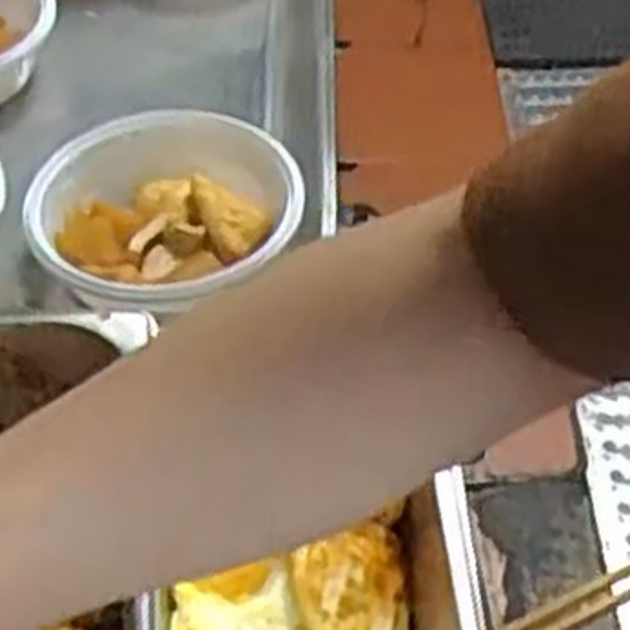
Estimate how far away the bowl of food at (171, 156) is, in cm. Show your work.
Endpoints: (21, 212), (304, 212)
True size ~ 18.0 cm
Apparent size = 304 - 21 = 283 px
Focal length ~ 1290 px
Distance = focal length * true size / apparent size = 1290 * 18.0 / 283 = 82.0 cm
